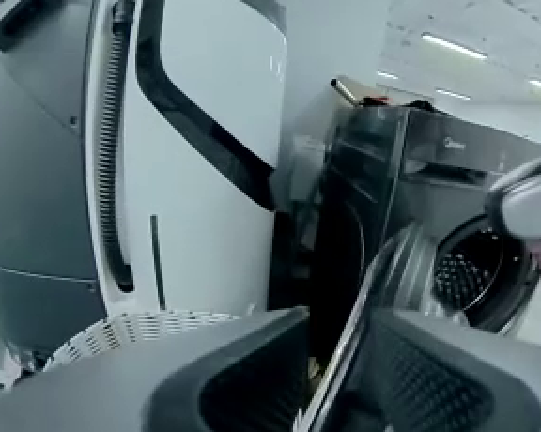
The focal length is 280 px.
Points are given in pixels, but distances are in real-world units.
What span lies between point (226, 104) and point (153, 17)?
194mm

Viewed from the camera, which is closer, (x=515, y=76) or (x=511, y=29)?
(x=511, y=29)

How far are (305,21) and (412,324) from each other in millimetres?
1913

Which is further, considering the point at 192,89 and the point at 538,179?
the point at 192,89

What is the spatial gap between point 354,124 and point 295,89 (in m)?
1.136

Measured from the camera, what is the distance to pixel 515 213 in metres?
0.099

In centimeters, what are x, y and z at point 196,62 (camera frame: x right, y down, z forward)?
(-13.6, -25.5, 44.4)

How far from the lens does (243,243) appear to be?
59.2 centimetres

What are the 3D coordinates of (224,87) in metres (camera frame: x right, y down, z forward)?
(-0.088, -0.225, 0.475)

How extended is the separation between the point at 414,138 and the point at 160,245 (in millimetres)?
501

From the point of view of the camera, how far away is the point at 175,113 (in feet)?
1.513

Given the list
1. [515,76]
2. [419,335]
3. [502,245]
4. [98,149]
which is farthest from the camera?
[515,76]

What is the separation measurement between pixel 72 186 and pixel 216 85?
0.306 metres

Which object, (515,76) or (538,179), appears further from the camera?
(515,76)

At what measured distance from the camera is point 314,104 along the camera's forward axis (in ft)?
5.755

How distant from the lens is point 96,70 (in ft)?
1.339

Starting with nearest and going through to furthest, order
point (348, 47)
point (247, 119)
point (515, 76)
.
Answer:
1. point (247, 119)
2. point (348, 47)
3. point (515, 76)

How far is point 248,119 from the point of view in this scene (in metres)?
0.518

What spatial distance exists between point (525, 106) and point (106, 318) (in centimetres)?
749.7

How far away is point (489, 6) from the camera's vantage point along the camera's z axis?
205.1 centimetres

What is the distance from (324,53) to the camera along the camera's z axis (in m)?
1.628

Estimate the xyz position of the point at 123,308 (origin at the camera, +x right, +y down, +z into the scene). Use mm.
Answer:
(-293, 186, 548)

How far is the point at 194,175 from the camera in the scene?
0.502 meters
